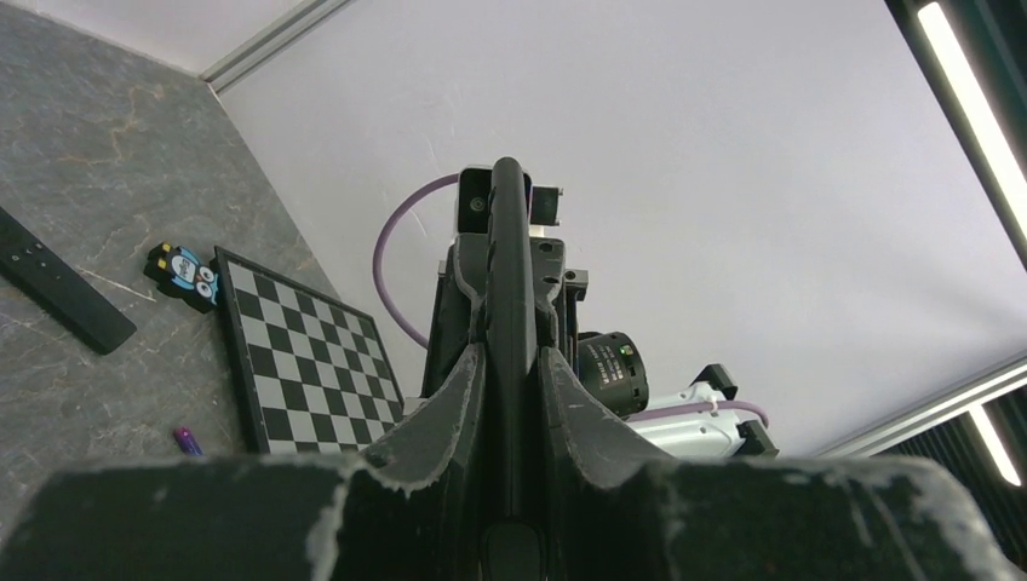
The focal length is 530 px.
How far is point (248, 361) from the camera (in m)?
0.528
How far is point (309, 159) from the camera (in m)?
0.845
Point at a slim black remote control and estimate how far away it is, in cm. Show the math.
Position in the image: (33, 269)
Edge pixels: (38, 303), (69, 268)
Span in pixels = √((69 − 38)² + (303 − 268)²) = 47 px
Actual span ≈ 3.5 cm
Distance = focal length × actual span ÷ span in pixels = 530 × 3.5 ÷ 47 = 39.5 cm
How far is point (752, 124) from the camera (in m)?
0.786
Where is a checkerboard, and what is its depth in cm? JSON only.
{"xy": [311, 369], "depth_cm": 62.0}
